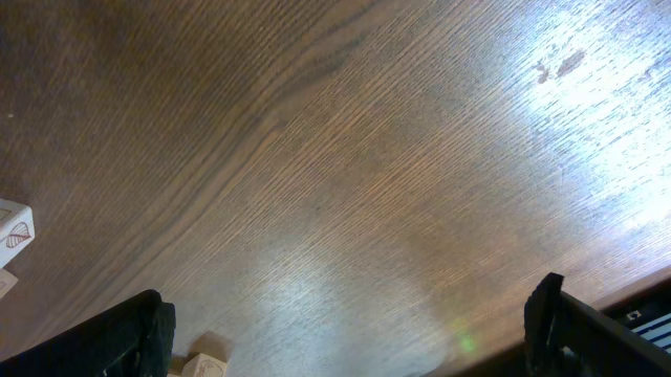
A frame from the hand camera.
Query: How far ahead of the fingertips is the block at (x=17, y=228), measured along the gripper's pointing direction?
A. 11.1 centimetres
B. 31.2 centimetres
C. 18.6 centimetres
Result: A
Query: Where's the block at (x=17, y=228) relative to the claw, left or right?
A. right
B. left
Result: B
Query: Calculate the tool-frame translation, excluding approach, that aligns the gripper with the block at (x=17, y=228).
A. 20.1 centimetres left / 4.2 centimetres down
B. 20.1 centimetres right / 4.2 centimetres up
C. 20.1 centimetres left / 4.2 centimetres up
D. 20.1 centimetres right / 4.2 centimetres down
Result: A
